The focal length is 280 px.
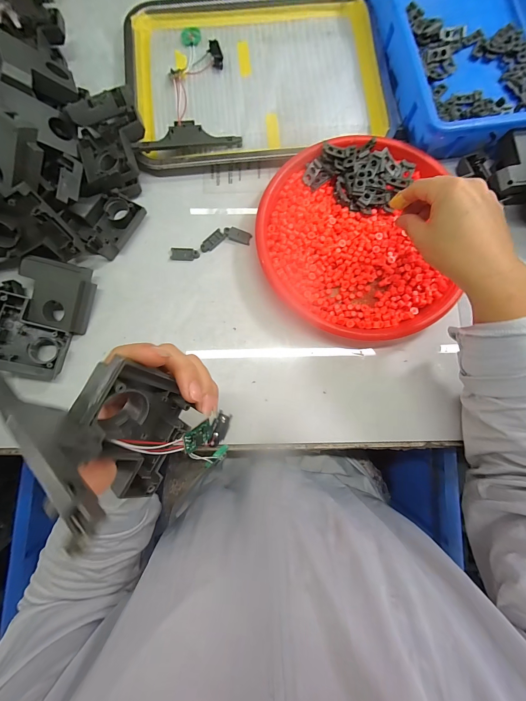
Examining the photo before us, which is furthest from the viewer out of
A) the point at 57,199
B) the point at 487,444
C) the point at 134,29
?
the point at 134,29

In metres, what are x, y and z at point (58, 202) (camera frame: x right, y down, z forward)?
(-0.228, -0.166, 0.316)

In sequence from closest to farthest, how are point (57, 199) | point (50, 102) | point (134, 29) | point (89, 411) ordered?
point (89, 411), point (57, 199), point (50, 102), point (134, 29)

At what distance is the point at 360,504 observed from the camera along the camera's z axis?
273mm

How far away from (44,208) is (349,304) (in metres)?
0.343

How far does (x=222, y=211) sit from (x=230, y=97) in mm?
175

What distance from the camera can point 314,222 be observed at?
343 mm

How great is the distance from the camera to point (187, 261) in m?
0.359

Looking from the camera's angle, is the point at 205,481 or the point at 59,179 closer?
the point at 59,179

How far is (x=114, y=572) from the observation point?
275mm

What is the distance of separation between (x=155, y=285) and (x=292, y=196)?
203mm

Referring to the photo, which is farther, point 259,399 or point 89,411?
point 259,399

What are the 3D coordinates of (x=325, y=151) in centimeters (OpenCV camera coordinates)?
(7.7, -24.4, 34.7)

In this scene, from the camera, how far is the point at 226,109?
0.389 metres

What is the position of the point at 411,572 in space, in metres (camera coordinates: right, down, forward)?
(0.102, 0.153, 0.194)

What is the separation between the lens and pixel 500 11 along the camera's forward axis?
1.379ft

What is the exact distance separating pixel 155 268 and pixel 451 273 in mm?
324

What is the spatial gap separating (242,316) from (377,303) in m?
0.165

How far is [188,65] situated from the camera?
1.301 feet

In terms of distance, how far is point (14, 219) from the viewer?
0.295 m

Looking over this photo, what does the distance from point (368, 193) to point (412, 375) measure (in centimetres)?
22.6

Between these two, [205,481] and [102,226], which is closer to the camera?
[102,226]

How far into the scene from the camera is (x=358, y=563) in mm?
197
